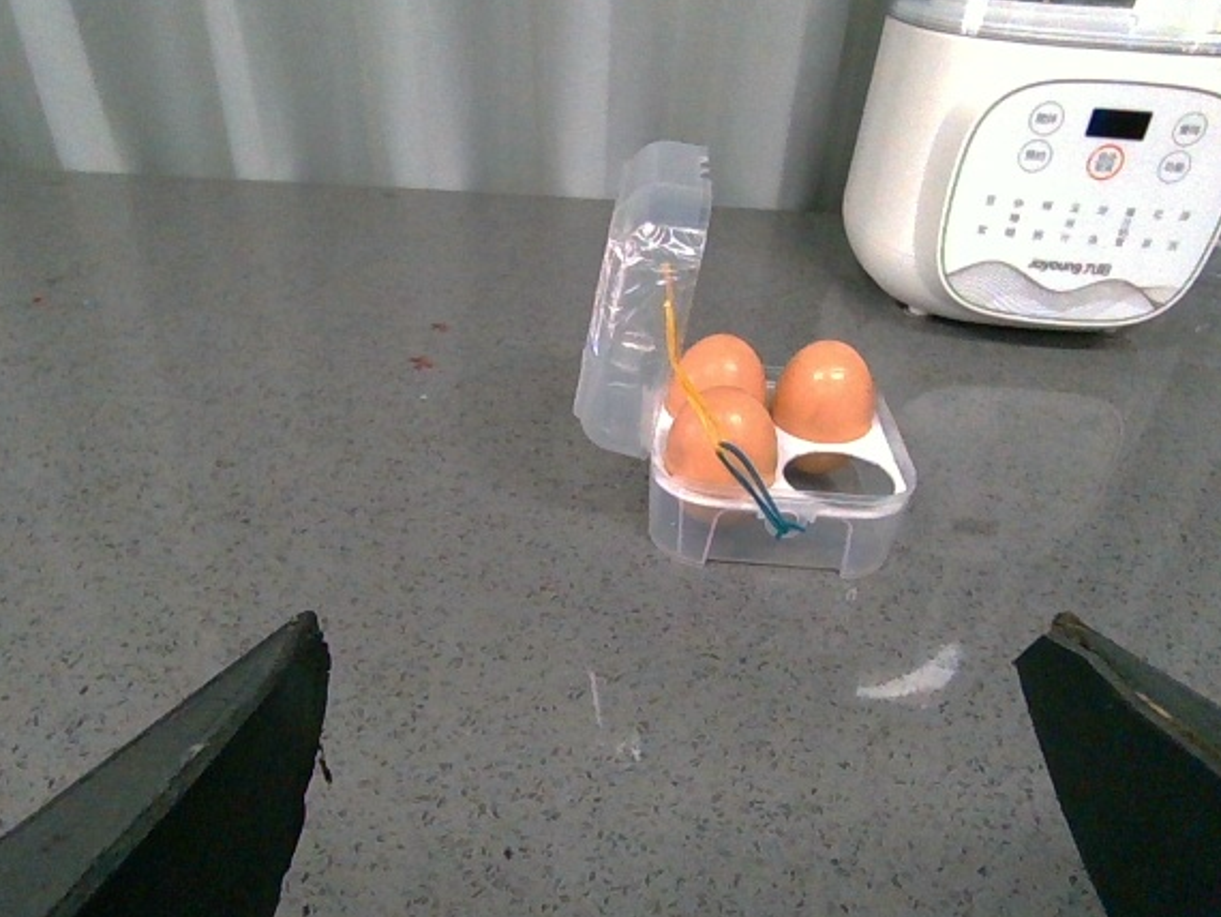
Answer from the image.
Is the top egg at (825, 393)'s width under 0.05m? Yep
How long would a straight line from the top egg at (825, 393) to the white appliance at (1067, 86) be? 0.242m
